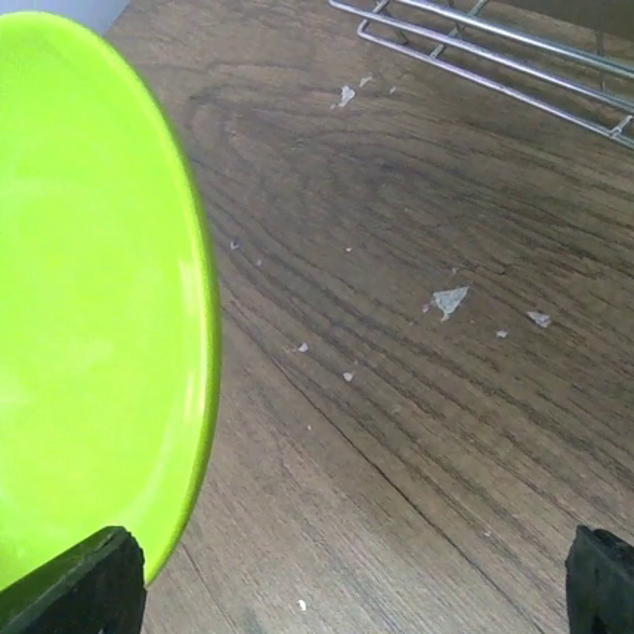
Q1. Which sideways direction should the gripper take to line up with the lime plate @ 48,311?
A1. Left.

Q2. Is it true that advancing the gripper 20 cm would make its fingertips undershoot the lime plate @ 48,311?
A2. Nope.

